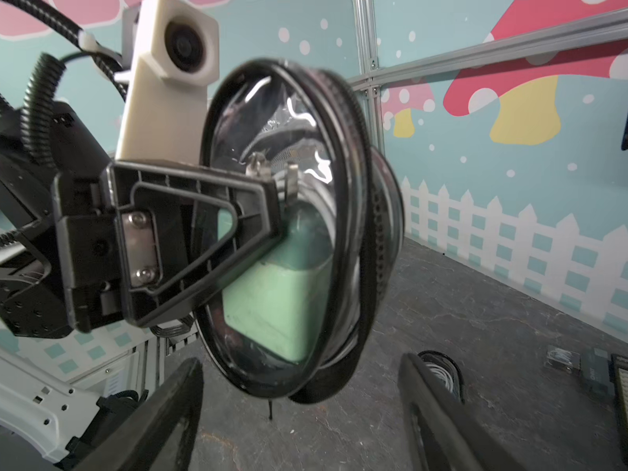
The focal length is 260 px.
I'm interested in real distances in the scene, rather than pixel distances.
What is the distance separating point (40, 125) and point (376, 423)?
1.620ft

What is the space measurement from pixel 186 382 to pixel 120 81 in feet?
0.49

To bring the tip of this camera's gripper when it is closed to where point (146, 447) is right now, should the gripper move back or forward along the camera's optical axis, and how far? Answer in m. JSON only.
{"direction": "back", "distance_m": 0.030}

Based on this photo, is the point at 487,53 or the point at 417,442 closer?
the point at 417,442

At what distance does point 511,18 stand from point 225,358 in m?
0.62

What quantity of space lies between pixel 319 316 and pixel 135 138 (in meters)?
0.12

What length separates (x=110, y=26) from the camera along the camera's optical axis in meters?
0.44

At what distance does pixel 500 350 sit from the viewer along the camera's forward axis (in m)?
0.48

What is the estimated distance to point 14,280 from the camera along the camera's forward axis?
0.549 ft

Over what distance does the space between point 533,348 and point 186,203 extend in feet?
1.90

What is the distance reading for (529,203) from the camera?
53.0 cm

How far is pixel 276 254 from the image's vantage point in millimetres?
82

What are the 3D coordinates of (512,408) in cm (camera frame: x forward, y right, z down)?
(40.4, 28.1, 23.0)

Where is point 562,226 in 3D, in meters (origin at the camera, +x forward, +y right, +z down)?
(0.499, 0.438, -0.016)

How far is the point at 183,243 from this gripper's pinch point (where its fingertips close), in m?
0.07

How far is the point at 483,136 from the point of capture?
0.55 meters

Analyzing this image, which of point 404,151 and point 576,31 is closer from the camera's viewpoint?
point 576,31

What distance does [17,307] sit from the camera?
17.1 cm

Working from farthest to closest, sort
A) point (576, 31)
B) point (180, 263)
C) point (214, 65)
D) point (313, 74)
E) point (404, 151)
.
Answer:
point (404, 151)
point (576, 31)
point (214, 65)
point (180, 263)
point (313, 74)

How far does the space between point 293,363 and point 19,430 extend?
0.41 meters

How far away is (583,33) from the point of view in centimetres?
36.6

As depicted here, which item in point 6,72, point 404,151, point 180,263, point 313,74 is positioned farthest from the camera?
point 404,151

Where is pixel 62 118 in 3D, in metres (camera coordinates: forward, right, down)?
(0.149, -0.154, -0.067)

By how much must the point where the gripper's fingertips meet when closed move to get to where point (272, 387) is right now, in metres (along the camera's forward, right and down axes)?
(-0.001, -0.009, 0.003)

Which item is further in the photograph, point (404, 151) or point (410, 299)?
point (404, 151)

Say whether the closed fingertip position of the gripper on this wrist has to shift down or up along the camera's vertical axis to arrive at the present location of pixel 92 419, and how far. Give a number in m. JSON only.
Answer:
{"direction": "down", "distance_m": 0.174}

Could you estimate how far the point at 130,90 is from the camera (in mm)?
119
